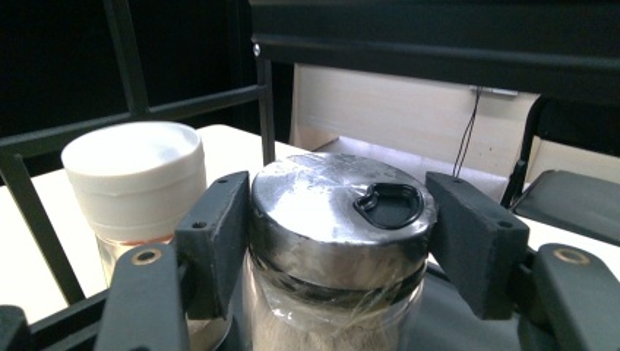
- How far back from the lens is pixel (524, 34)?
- Looks like 15.3 cm.
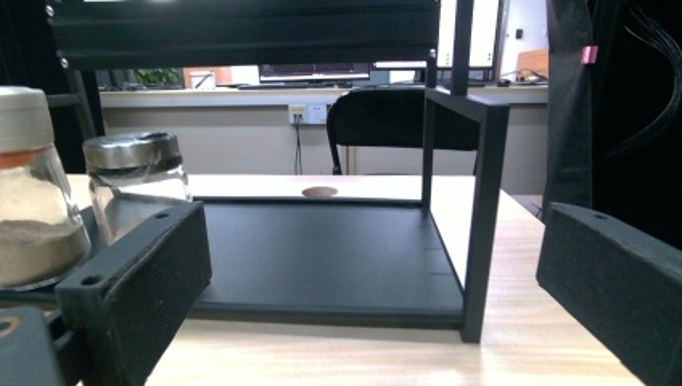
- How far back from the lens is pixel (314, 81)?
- Looks like 204.1 cm.
